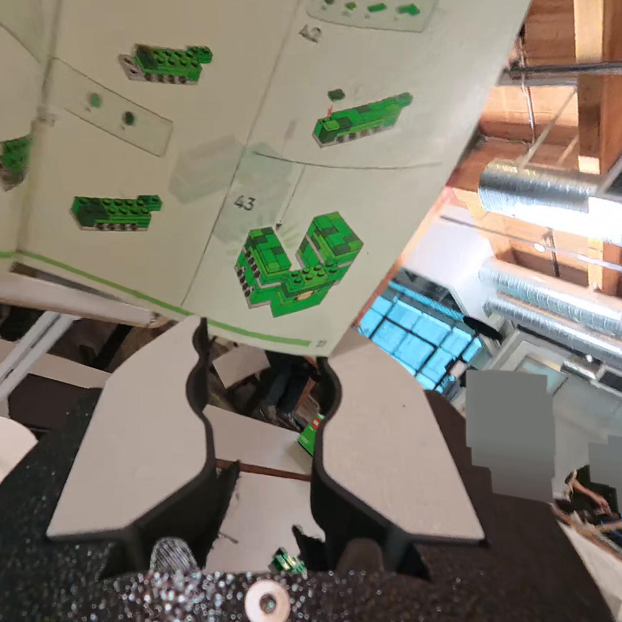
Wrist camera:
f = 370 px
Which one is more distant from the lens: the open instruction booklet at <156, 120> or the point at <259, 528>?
The point at <259, 528>
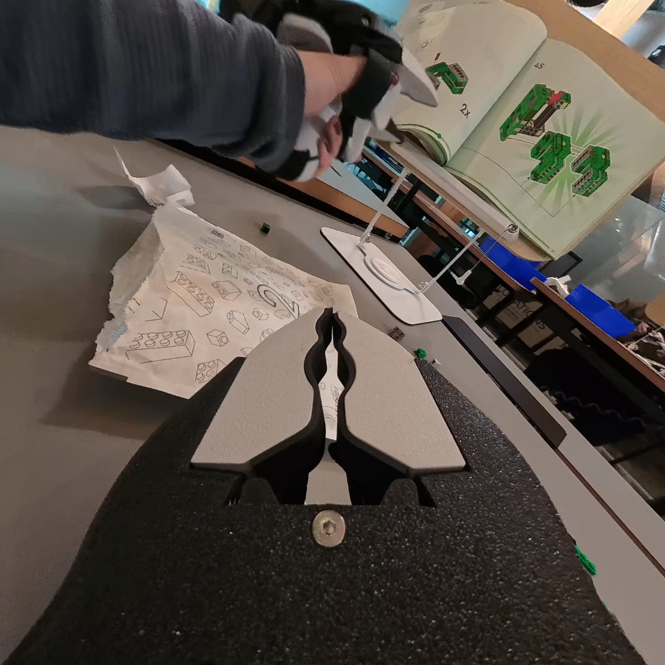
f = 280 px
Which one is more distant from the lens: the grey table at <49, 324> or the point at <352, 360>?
The grey table at <49, 324>
